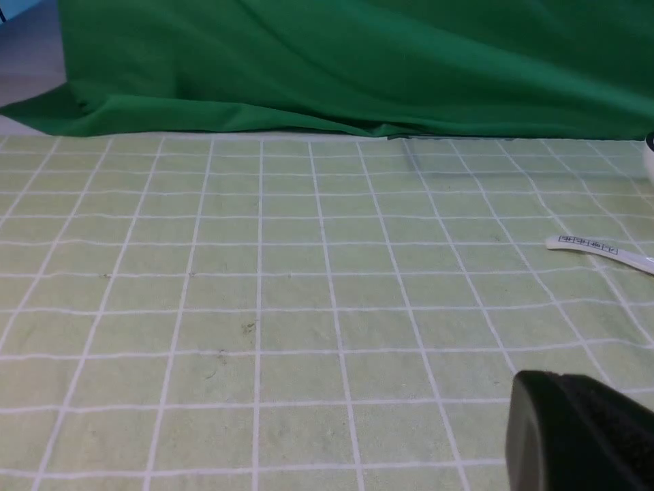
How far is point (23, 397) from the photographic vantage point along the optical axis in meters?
0.31

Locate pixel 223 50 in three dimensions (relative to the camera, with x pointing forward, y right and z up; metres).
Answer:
(0.608, -0.102, 0.191)

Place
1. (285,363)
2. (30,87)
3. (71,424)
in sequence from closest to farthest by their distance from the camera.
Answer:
(71,424) → (285,363) → (30,87)

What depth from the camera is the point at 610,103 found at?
2.085 feet

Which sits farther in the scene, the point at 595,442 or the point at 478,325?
the point at 478,325

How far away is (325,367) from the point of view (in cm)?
33.9

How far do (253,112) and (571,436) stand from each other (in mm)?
565

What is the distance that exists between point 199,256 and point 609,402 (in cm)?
35.2

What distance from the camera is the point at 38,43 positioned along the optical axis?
860 millimetres

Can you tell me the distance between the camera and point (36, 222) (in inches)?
17.94

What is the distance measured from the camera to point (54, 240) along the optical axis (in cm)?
43.7

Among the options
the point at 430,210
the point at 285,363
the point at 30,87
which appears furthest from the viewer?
the point at 30,87

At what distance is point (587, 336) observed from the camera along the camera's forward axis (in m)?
0.37

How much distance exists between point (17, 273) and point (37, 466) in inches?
6.45

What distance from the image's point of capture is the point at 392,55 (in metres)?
0.61

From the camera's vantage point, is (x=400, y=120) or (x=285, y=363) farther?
(x=400, y=120)

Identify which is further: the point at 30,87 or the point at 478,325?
the point at 30,87

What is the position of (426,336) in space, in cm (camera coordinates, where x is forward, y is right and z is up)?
(36.7, 6.0, -5.4)

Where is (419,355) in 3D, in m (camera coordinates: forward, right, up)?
(0.352, 0.053, -0.063)

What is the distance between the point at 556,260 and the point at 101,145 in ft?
1.36

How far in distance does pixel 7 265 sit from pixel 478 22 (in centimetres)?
47.1

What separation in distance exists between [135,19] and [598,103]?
0.47 metres

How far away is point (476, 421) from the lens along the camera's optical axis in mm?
312
